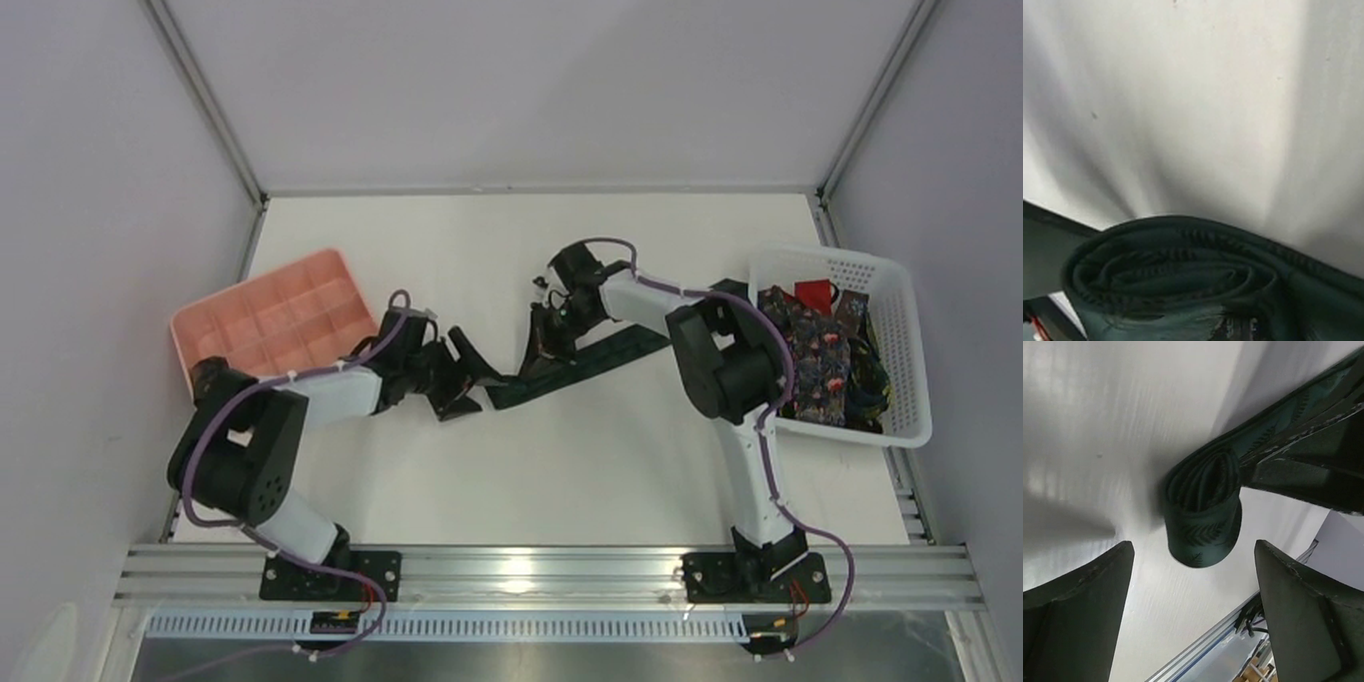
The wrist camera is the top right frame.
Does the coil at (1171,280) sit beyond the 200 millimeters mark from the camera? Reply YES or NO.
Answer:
NO
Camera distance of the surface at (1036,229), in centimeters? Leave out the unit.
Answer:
22.0
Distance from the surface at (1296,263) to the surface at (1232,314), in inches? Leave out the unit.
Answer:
0.8
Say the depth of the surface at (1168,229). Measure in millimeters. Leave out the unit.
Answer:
173
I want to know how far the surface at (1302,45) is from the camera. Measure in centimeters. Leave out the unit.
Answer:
10.9
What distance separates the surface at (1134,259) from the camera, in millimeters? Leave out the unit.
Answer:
177
